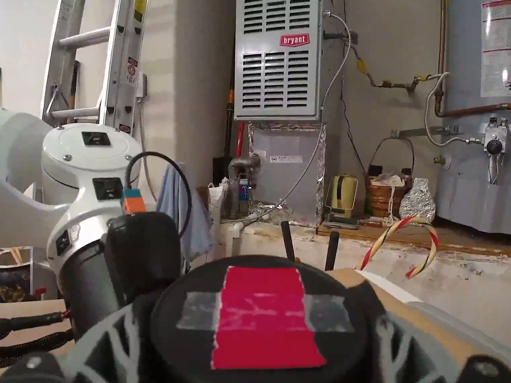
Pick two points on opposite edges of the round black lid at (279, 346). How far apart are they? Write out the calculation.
Physical span ≈ 6.1 cm
Opposite edges: (152, 346), (368, 346)
Apparent span = 368 - 152 = 216 px
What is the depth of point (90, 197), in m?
0.216
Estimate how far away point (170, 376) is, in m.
0.082
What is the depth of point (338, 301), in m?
0.107
